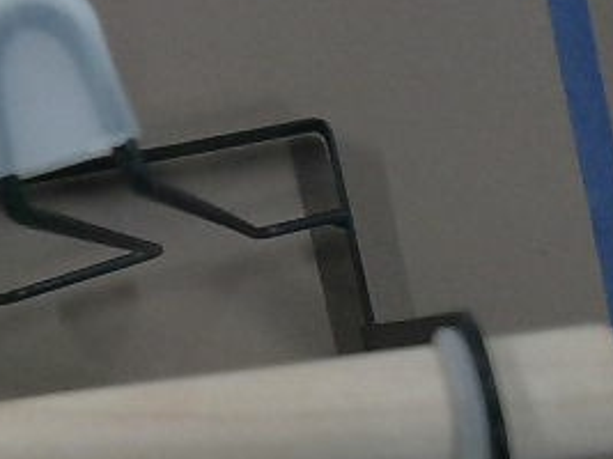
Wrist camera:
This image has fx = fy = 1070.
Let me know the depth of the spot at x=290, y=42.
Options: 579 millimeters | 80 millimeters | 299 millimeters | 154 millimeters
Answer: 299 millimeters
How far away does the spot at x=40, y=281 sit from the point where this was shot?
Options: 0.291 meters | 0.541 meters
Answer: 0.291 meters
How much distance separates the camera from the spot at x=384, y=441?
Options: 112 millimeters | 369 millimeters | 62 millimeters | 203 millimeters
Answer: 112 millimeters
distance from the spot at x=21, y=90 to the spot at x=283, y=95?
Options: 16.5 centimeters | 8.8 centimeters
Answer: 16.5 centimeters
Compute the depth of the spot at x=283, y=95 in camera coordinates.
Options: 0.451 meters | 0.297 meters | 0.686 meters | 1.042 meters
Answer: 0.297 meters
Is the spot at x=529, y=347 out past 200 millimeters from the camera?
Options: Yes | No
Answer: No
